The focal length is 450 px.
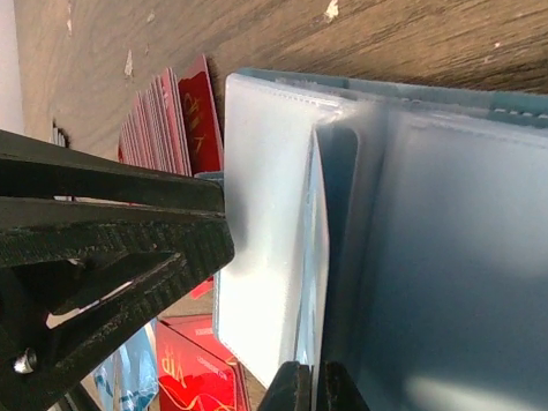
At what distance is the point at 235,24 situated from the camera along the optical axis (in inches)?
6.42

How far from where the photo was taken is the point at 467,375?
7.9cm

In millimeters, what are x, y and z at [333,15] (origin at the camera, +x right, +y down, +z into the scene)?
(16, -50, 120)

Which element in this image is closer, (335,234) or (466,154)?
(466,154)

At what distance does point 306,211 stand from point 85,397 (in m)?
0.450

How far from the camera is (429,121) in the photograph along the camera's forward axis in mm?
83

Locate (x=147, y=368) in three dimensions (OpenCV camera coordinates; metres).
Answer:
(-0.074, 0.096, 0.264)

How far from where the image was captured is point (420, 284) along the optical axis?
86 millimetres

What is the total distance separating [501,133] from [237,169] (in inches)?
3.22

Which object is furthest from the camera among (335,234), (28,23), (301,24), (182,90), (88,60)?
(28,23)

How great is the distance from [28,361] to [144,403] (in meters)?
0.176

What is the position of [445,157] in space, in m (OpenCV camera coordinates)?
(0.031, -0.009, 0.080)

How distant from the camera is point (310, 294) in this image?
0.097 m

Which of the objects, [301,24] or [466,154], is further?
[301,24]

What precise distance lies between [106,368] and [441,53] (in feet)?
1.169

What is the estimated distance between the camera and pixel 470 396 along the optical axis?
78 millimetres

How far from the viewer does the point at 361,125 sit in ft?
0.311

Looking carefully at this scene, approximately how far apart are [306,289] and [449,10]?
0.218 feet

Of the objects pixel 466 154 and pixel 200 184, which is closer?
pixel 466 154

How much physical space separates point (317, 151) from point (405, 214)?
0.074 ft

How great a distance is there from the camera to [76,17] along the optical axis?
1.191 feet

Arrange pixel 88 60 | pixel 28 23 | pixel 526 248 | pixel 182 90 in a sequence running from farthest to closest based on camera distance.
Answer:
1. pixel 28 23
2. pixel 88 60
3. pixel 182 90
4. pixel 526 248

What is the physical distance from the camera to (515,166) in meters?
0.069
